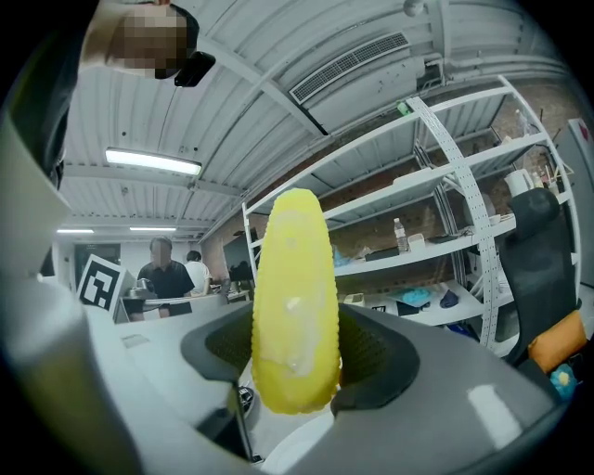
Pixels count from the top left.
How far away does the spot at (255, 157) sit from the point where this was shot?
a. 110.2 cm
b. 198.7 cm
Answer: b
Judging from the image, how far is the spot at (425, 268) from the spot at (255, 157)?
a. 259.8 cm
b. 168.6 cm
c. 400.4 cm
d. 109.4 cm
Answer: a
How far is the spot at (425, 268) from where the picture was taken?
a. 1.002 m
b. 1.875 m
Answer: a
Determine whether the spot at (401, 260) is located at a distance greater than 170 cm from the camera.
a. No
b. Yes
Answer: a
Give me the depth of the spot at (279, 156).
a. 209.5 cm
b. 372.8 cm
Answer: a
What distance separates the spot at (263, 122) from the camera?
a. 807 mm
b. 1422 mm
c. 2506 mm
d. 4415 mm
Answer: b
